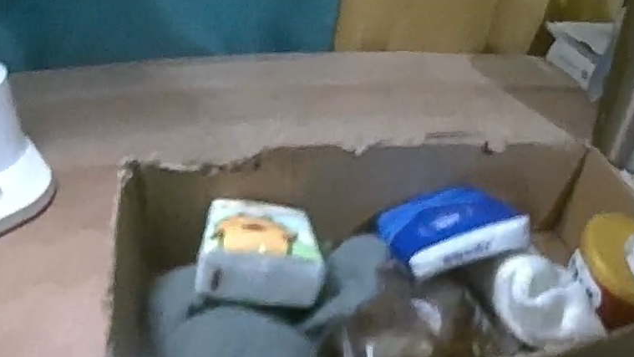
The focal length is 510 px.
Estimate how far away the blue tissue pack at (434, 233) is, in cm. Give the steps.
Real span ≈ 5.7 cm
Edges: (389, 247), (515, 209)
Span in pixels = √((515 - 389)² + (247 - 209)²) = 132 px
Distance from the camera = focal length · real span / span in pixels = 510 · 5.7 / 132 = 22.0 cm
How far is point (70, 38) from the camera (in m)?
0.39
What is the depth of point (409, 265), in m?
0.20
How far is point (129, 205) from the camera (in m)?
0.21
